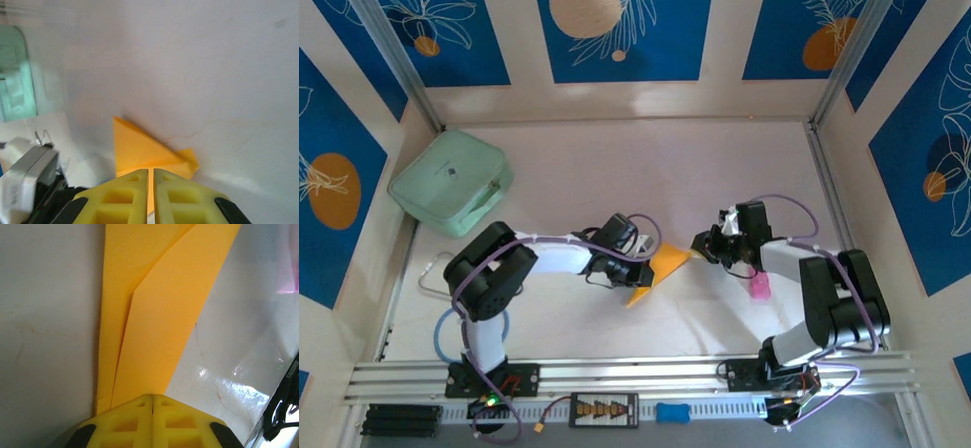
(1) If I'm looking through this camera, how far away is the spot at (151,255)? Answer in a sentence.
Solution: From where the picture was taken, the spot at (151,255) is about 7.0 centimeters away.
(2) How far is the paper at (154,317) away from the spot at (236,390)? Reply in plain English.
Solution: Straight-line distance, the paper at (154,317) to the spot at (236,390): 13.4 centimeters.
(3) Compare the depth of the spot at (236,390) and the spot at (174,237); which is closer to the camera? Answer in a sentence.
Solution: Out of the spot at (236,390) and the spot at (174,237), closest to the camera is the spot at (174,237).
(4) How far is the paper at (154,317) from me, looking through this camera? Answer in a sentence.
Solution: The paper at (154,317) lies at roughly 7.9 centimeters from the camera.
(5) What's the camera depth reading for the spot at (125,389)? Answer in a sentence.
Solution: In this image, the depth of the spot at (125,389) is roughly 7.8 centimeters.
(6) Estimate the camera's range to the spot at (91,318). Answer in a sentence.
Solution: In this image, the depth of the spot at (91,318) is roughly 6.5 centimeters.
